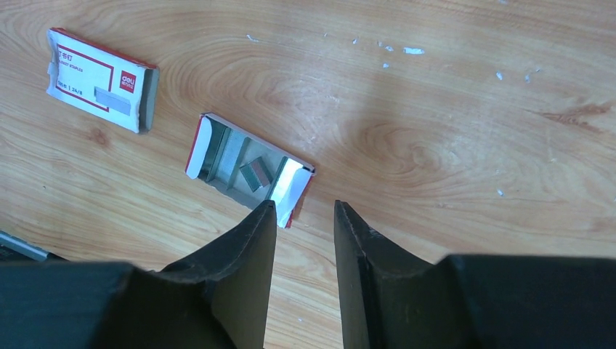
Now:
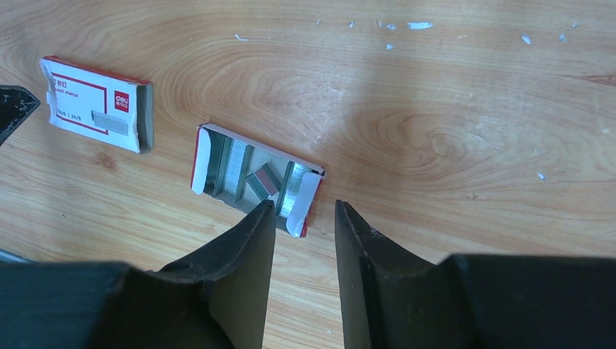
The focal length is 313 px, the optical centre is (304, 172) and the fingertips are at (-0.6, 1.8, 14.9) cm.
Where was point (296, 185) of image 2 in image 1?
[287, 180]
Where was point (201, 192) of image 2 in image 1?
[195, 177]
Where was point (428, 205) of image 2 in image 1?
[403, 209]
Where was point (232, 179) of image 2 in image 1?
[226, 168]
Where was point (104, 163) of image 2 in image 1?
[97, 139]
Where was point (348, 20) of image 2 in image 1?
[352, 37]
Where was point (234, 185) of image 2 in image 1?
[228, 173]
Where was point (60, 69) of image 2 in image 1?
[67, 42]
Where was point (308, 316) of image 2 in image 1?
[282, 304]
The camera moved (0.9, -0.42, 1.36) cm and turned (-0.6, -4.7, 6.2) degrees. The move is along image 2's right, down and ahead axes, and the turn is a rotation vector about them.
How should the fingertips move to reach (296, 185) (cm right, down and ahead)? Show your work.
Match in image 1: (287, 180)
Lens distortion: small
With the camera's turn undone = (287, 180) rotated by (0.6, 4.7, -6.2) degrees = (313, 177)
Parallax in x = 313 - 296 = 17 px
Pixels from centre = 313 - 304 = 9 px
Depth = (focal length * move right - pixels from centre * move ahead) / parallax = (313 * 0.9 - 9 * 1.36) / 17 = (281.7 - 12.24) / 17 = 269.46 / 17 = 15.9 cm
Right of the camera = (x - centre x) * depth / focal length = (296 - 304) * 15.9 / 313 = -0.4 cm
Down from the camera = (y - centre y) * depth / focal length = (185 - 172) * 15.9 / 313 = 0.7 cm
From the fingertips = (right, down, depth) - fingertips = (-0.4, 0.7, 15.9) - (-0.6, 1.8, 14.9) = (0.2, -1.1, 1.0) cm
Would the fingertips close on that exact spot? maybe
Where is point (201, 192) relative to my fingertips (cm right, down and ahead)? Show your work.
Match in image 1: (195, 177)
Lens distortion: small
With the camera's turn undone = (195, 177) rotated by (0.6, 4.7, -6.2) degrees = (224, 184)
Parallax in x = 224 - 201 = 23 px
Pixels from centre = 224 - 304 = -80 px
Depth = (focal length * move right - pixels from centre * move ahead) / parallax = (313 * 0.9 - (-80) * 1.36) / 23 = (281.7 - (-108.8)) / 23 = 390.5 / 23 = 17.0 cm
Right of the camera = (x - centre x) * depth / focal length = (201 - 304) * 17.0 / 313 = -5.6 cm
Down from the camera = (y - centre y) * depth / focal length = (192 - 172) * 17.0 / 313 = 1.1 cm
From the fingertips = (right, down, depth) - fingertips = (-5.6, 1.1, 17.0) - (-0.6, 1.8, 14.9) = (-5.0, -0.7, 2.1) cm
Would the fingertips close on that exact spot? no
